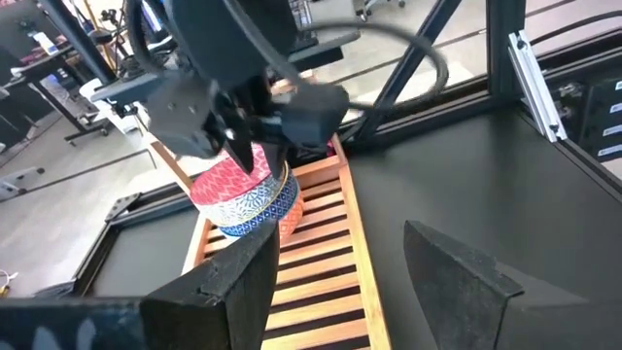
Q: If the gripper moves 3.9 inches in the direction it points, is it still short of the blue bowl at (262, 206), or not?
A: yep
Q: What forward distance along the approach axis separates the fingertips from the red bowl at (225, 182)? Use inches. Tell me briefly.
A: Around 10 inches to go.
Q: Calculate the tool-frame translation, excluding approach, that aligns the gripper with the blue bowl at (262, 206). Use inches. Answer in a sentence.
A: It's 3 inches left and 4 inches down.
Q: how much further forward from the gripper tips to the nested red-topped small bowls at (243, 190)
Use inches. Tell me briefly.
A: Something like 9 inches.
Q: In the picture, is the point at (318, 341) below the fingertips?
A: Yep.
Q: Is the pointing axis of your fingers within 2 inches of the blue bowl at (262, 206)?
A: nope
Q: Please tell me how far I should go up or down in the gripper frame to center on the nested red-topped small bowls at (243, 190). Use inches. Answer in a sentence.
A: You'd move 3 inches down.
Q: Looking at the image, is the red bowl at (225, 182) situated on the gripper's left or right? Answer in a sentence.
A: It's left for the red bowl at (225, 182).
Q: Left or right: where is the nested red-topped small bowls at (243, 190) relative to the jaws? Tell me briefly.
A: The nested red-topped small bowls at (243, 190)? left.
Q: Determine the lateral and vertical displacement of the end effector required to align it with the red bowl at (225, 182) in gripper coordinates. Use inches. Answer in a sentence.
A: It's 4 inches left and 3 inches down in the gripper's frame.
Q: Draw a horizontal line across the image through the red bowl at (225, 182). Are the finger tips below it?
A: Yep.
